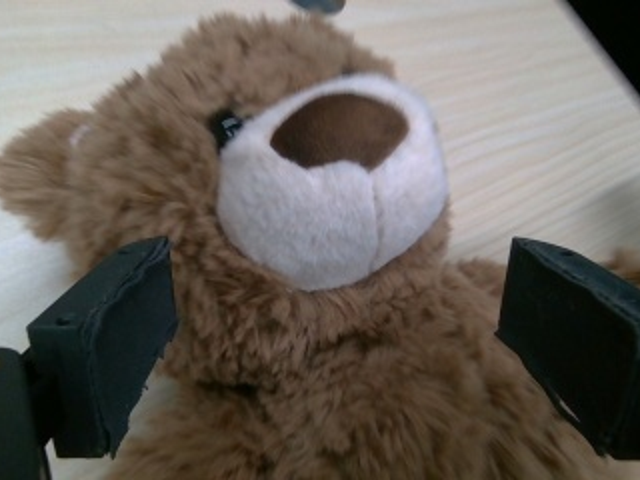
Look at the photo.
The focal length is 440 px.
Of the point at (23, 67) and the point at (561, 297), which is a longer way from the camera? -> the point at (23, 67)
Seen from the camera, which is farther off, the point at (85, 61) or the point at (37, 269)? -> the point at (85, 61)
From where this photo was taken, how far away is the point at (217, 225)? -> 13.1cm
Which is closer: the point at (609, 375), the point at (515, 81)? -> the point at (609, 375)
